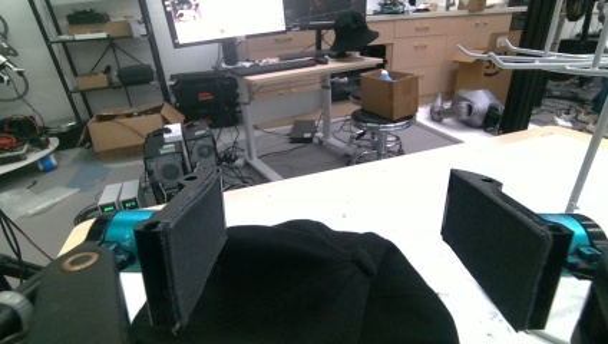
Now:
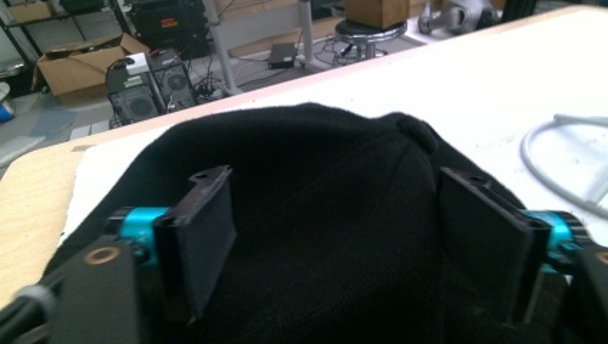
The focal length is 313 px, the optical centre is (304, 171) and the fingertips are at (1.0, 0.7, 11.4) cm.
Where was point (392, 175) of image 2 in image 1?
[339, 292]
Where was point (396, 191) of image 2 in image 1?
[339, 304]
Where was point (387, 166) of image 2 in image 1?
[338, 286]
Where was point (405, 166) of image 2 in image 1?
[347, 287]
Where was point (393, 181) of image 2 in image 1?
[339, 296]
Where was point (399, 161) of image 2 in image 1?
[345, 283]
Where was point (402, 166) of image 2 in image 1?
[345, 287]
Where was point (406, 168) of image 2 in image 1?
[348, 288]
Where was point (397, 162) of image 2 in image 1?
[344, 284]
